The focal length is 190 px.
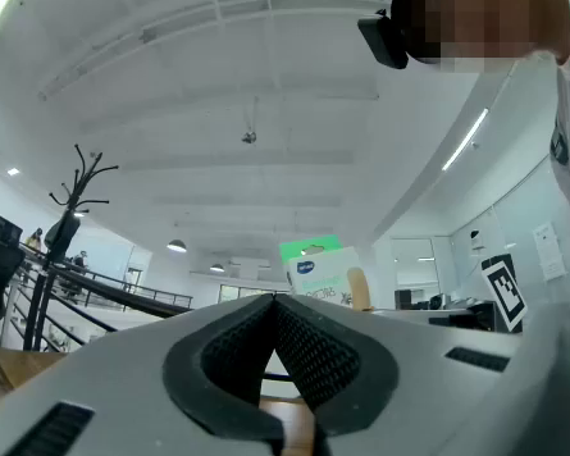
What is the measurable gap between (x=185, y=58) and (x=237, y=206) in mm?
3892

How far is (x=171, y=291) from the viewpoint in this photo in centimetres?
610.7

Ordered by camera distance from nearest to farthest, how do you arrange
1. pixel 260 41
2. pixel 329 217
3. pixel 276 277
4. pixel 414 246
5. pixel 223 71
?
pixel 260 41 → pixel 223 71 → pixel 414 246 → pixel 329 217 → pixel 276 277

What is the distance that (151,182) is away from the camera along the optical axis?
457.2 centimetres

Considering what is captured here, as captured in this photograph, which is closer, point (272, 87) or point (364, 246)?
point (272, 87)

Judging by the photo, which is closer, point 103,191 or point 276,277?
point 103,191

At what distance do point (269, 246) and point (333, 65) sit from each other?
5779 mm

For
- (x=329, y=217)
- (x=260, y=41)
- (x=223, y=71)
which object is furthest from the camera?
(x=329, y=217)

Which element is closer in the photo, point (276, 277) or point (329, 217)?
point (329, 217)

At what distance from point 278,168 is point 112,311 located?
5.902 m

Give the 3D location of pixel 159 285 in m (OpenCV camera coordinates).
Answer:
(-4.271, 2.067, 5.891)

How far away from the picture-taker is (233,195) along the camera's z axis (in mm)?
4985

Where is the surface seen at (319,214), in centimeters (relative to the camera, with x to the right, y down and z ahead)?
(99.1, -37.6, 550.2)

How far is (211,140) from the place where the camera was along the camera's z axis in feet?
11.151

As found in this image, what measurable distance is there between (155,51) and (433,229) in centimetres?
610.2

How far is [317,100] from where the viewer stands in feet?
8.677

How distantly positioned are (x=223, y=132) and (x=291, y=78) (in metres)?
1.603

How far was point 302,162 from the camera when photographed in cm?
394.2

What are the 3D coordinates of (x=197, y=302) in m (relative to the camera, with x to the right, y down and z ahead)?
(-3.155, 2.827, 6.621)

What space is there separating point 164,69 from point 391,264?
5.308 metres

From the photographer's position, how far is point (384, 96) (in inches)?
93.23

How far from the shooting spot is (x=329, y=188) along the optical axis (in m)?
4.650

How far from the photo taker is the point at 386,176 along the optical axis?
9.192ft
